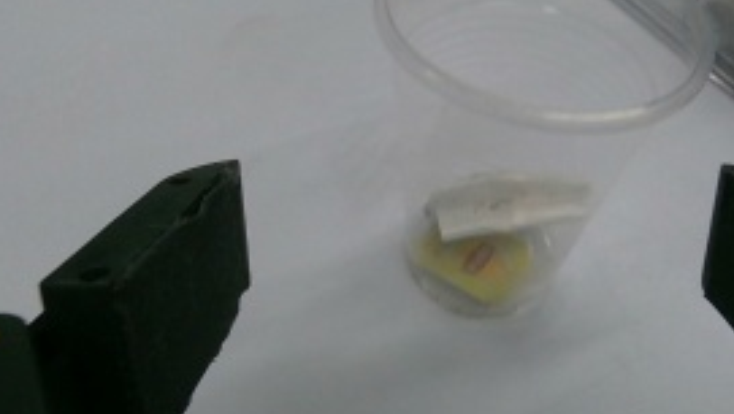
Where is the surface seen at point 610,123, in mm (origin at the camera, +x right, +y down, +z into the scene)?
(42, -14, 97)

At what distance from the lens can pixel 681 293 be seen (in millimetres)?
180

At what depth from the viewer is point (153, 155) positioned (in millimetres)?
211

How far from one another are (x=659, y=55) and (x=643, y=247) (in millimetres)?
87

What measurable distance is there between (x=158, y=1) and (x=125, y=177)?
105 mm

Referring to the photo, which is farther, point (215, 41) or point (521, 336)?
point (215, 41)

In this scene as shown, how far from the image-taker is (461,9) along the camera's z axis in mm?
144

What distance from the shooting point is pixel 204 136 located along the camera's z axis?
217 mm

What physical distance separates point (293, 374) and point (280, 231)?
4.7 cm

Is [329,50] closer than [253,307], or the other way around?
[253,307]

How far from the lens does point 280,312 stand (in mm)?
176

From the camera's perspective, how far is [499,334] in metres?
0.172

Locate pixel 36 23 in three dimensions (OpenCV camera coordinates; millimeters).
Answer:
(-141, -79, 256)

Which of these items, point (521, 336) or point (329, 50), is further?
point (329, 50)

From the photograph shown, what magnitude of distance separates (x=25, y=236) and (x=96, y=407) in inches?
5.81

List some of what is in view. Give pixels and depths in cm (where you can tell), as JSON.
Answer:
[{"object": "tea bag", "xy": [494, 223], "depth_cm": 13.6}, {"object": "clear plastic cup", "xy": [540, 90]}]

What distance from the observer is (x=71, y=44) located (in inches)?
9.75

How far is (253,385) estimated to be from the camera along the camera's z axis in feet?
0.535
